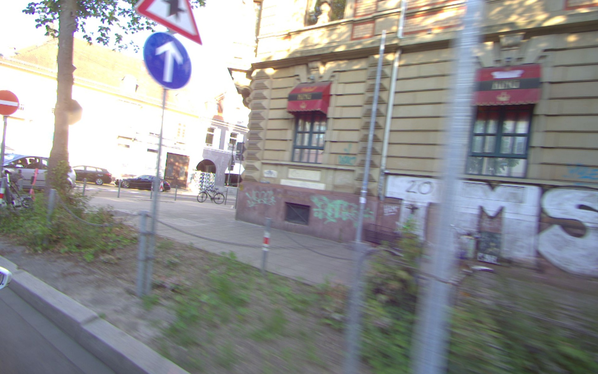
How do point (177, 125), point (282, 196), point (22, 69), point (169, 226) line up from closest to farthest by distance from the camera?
1. point (169, 226)
2. point (282, 196)
3. point (22, 69)
4. point (177, 125)

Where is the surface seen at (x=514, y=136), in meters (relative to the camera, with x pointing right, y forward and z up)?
(4.60, 6.59, 1.22)

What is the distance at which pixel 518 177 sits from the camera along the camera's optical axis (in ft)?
21.4

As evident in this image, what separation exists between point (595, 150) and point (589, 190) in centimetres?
75

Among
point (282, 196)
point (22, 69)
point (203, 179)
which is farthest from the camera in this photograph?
point (203, 179)

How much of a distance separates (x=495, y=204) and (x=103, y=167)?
28908 mm

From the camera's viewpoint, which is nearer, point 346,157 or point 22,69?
point 346,157

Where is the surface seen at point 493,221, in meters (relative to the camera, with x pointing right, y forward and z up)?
(4.12, 6.57, -0.53)

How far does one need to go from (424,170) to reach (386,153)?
3.36ft

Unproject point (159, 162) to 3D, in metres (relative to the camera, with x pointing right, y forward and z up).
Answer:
(-15.06, 32.88, 3.40)

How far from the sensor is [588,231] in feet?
18.9

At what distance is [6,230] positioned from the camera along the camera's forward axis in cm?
587

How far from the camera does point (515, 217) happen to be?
6.38m

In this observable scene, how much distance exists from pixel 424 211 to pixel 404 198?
57cm

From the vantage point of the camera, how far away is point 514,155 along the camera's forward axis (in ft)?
21.6

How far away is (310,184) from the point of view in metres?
8.94

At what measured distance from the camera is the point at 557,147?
243 inches

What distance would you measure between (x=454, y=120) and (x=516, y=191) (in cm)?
584

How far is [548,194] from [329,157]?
4.97m

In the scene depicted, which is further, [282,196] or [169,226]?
[282,196]

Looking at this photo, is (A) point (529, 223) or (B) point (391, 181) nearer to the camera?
(A) point (529, 223)

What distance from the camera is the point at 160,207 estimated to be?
11.7 metres

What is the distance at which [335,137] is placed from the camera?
863 cm
